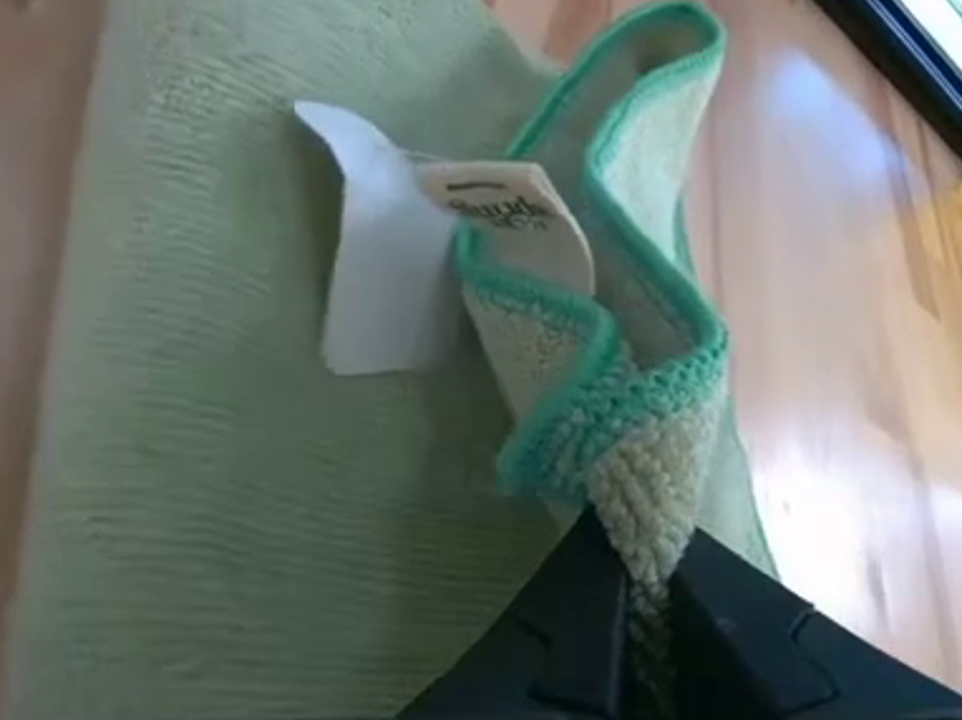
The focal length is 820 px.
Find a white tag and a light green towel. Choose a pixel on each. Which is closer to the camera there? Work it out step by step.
White tag: at (389, 331), depth ≈ 15.7 cm
Light green towel: at (283, 545), depth ≈ 13.4 cm
Comparison: 13.4 < 15.7
Closer: light green towel
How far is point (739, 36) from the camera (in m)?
0.369
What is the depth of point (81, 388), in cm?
12.5
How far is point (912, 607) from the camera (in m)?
0.272
